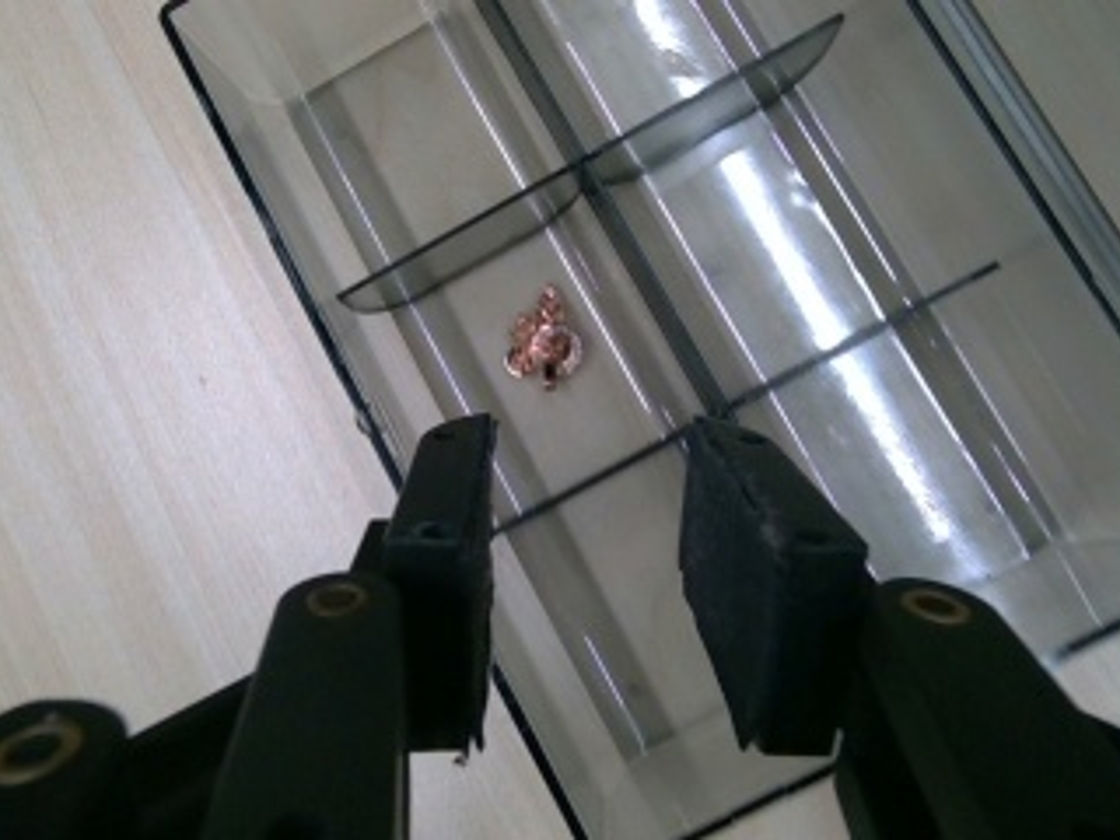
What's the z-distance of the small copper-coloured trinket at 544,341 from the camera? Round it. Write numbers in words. Seven inches.
